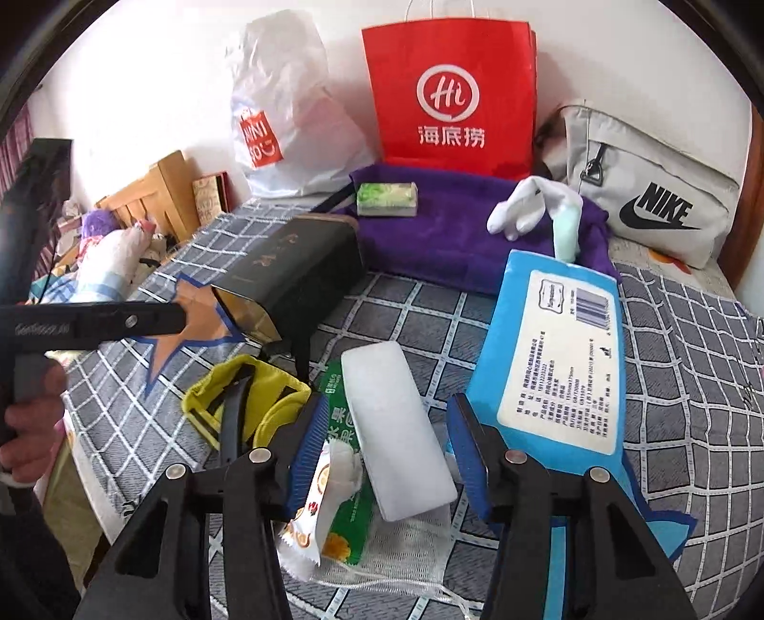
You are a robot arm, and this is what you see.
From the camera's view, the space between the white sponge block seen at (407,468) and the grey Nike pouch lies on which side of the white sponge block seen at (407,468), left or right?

right

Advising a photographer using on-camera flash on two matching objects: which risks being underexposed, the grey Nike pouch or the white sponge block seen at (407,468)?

the grey Nike pouch

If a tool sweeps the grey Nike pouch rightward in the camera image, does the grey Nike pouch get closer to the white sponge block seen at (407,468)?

no

